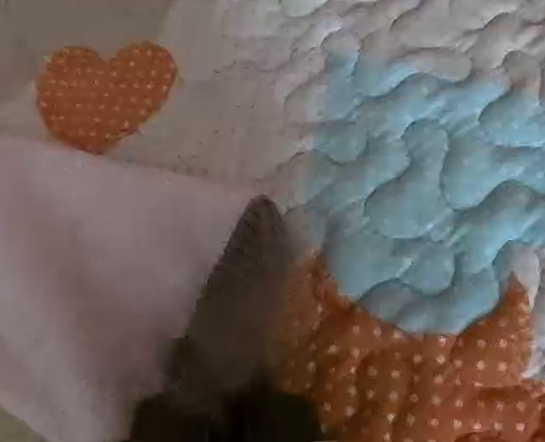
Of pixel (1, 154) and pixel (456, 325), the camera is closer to pixel (456, 325).
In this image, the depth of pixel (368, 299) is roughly 13.2 centimetres.
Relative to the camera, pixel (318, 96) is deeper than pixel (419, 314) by 3.4 centimetres.
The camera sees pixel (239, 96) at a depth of 16.7 centimetres.
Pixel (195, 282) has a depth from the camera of 13.9 centimetres.
